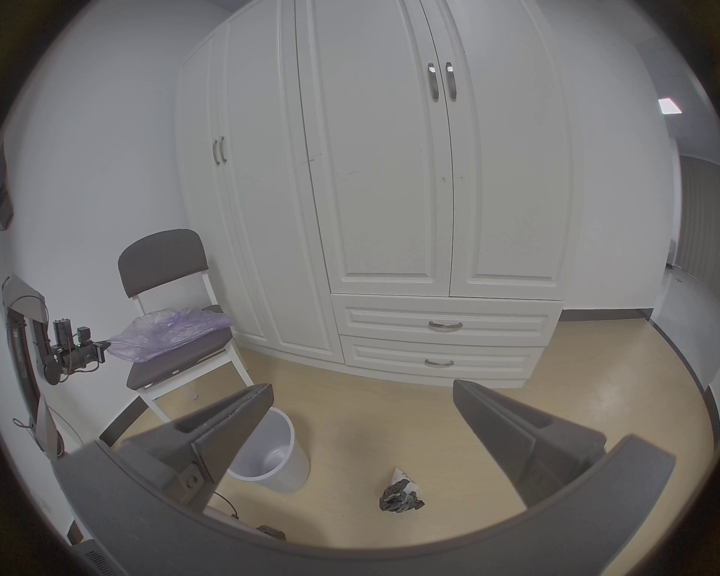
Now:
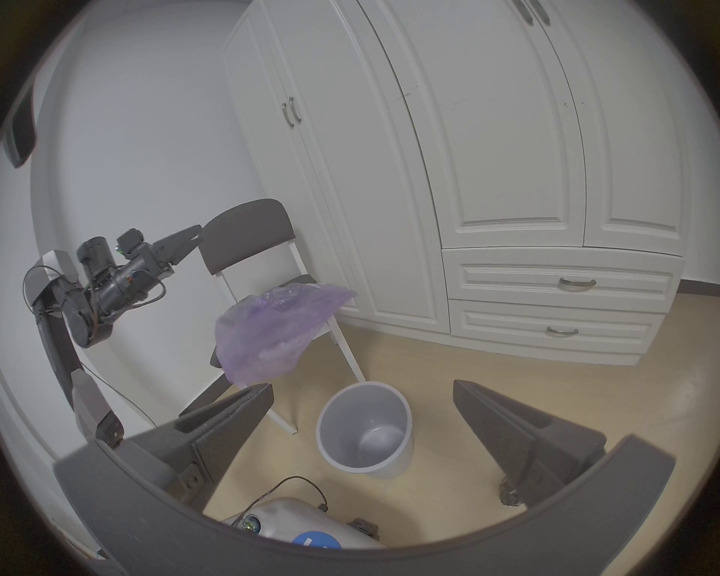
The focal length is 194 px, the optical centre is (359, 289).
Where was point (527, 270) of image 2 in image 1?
[400, 314]
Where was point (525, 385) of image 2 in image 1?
[410, 408]
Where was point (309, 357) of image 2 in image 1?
[220, 384]
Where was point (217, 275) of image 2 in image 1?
[133, 298]
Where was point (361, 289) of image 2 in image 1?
[267, 321]
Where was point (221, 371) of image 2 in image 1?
[136, 394]
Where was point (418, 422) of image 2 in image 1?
[315, 442]
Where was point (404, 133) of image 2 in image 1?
[305, 193]
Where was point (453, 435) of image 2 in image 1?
[346, 452]
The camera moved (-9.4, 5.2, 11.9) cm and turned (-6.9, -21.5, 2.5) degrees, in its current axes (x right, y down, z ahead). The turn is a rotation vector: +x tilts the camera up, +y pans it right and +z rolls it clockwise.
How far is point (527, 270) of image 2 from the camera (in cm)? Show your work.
Match in image 1: (400, 314)
Lens distortion: too large to triangulate
Estimated depth ~ 42.5 cm
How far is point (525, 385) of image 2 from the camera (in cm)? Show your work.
Match in image 1: (410, 408)
Lens distortion: too large to triangulate
Estimated depth ~ 48.6 cm
